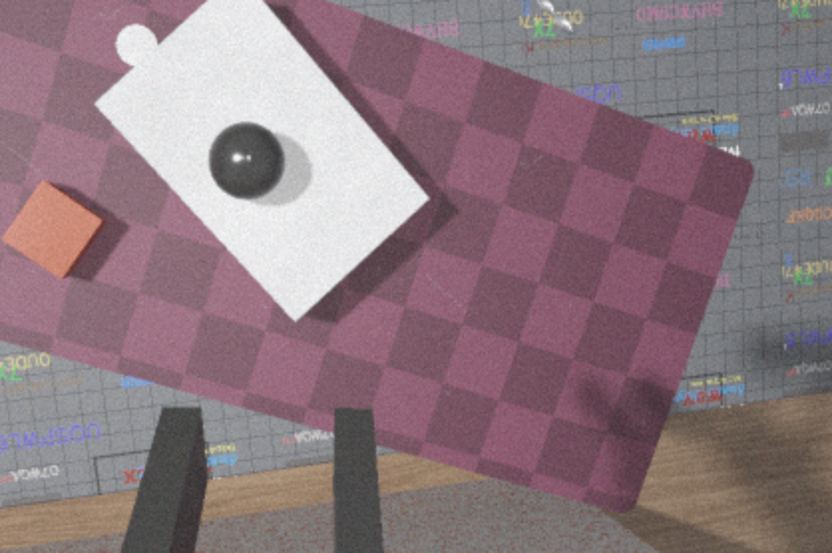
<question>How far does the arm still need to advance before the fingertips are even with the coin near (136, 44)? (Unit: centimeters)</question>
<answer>35.3 centimeters</answer>
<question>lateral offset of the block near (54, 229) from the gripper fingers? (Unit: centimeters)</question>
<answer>14.2 centimeters to the left</answer>
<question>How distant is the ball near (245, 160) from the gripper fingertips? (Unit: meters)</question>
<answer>0.256 meters</answer>
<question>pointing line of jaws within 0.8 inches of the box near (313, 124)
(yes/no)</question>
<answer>No</answer>
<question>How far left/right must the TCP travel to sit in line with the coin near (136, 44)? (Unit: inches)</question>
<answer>4.0 inches to the left</answer>
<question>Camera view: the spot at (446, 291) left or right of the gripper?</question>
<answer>Right</answer>
